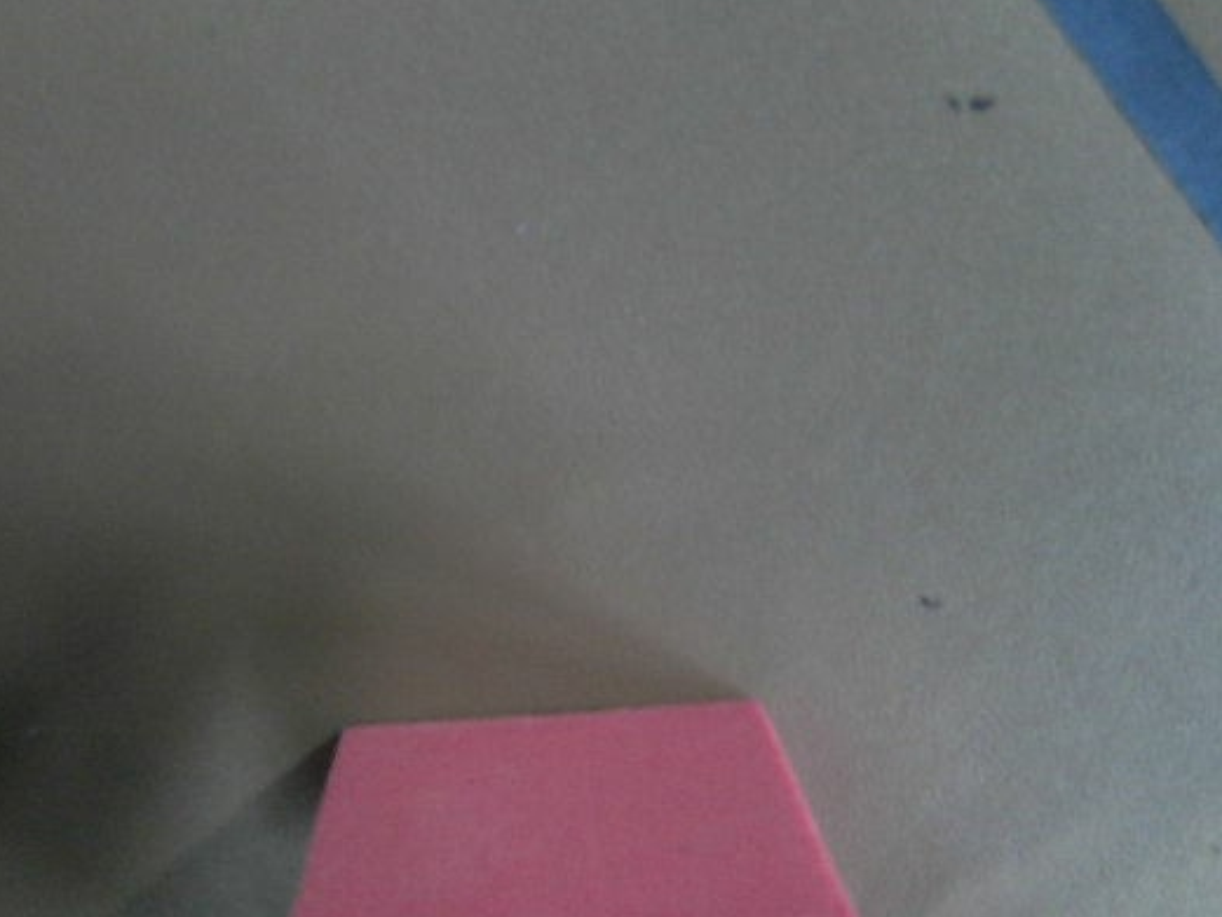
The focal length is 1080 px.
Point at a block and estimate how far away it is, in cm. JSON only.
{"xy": [601, 890], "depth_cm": 11.8}
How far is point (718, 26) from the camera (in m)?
0.13
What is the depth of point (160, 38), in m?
0.13
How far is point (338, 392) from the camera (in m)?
0.14
